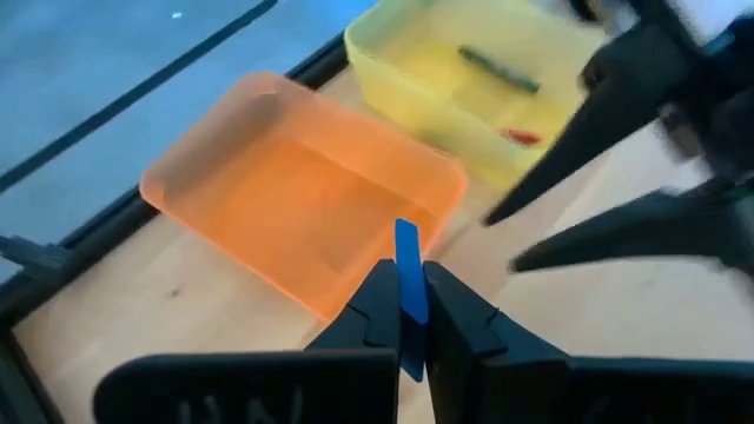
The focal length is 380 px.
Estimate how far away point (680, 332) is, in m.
0.261
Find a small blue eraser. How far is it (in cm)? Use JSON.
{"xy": [408, 265], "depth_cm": 9.8}
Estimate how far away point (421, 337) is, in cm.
8.1
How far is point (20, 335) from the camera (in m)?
0.277
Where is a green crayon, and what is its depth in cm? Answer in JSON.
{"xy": [501, 71], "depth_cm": 36.2}
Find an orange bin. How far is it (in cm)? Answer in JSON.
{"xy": [302, 201], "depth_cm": 31.7}
